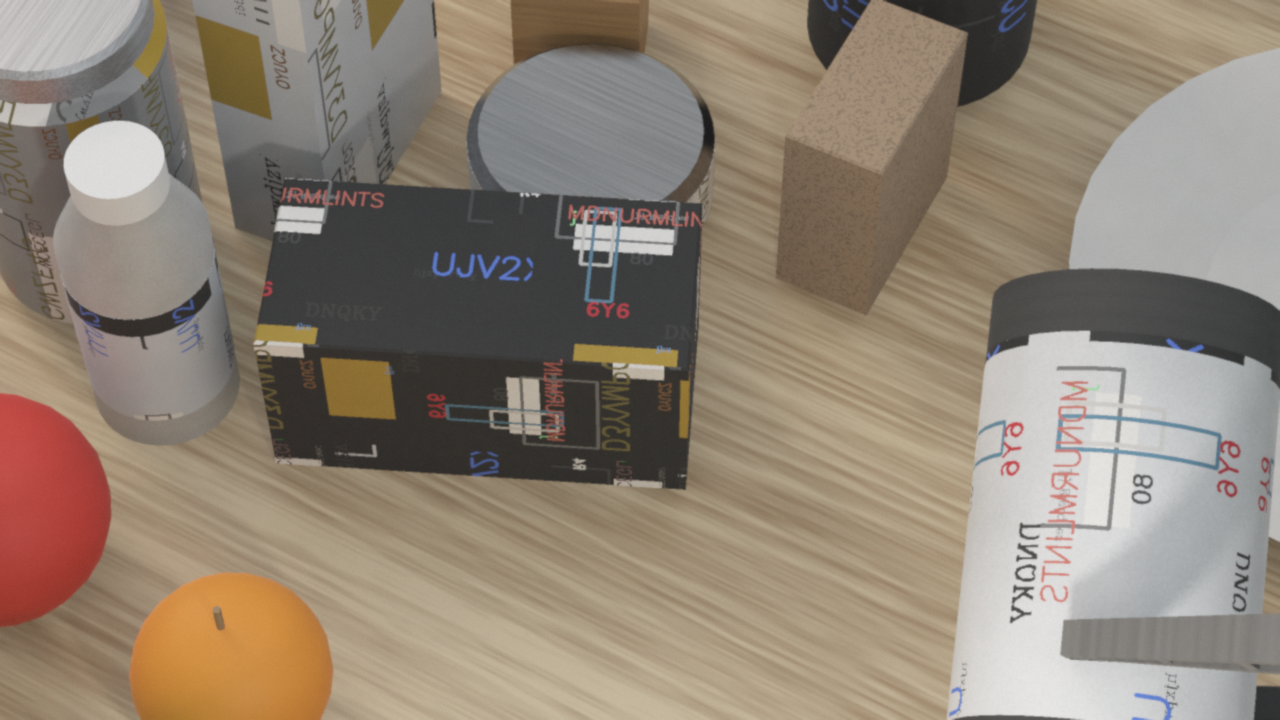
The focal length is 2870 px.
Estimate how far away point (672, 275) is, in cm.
89.9
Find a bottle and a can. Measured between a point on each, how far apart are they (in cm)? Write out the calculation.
Bottle: pixel (144, 289), depth ≈ 87.7 cm
Can: pixel (593, 128), depth ≈ 97.8 cm
Offset in the image plane ≈ 14.7 cm
Depth offset = 97.8 - 87.7 = 10.1 cm
Total distance = sqrt(offset in the image plane^2 + depth offset^2) = sqrt(14.7^2 + 10.1^2) = 17.8 cm
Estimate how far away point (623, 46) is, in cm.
101.1
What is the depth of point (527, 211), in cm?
91.4
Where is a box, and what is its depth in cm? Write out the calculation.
Position in the image: (868, 155)
Opposite edges: (810, 292), (923, 16)
Apparent size = sqrt((923 - 810)^2 + (292 - 16)^2) = 298 px
Physical size ≈ 10.2 cm
Distance = focal length * physical size / apparent size = 2870 * 10.2 / 298 = 98.2 cm
